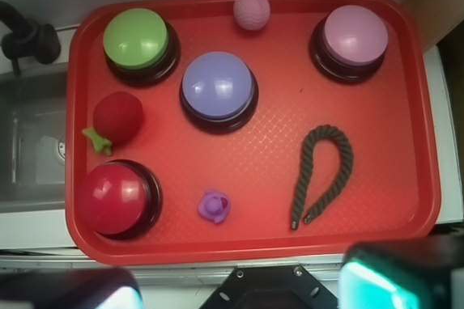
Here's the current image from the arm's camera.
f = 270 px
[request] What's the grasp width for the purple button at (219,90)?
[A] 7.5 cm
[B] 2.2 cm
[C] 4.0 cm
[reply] [A] 7.5 cm
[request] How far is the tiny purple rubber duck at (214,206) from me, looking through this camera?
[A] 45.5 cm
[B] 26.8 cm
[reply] [B] 26.8 cm
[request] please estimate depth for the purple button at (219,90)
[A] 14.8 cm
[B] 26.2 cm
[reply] [B] 26.2 cm
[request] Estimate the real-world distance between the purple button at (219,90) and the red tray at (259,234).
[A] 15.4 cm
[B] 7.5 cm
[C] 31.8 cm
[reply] [A] 15.4 cm
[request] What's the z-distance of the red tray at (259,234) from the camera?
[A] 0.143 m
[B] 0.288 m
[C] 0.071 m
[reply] [B] 0.288 m
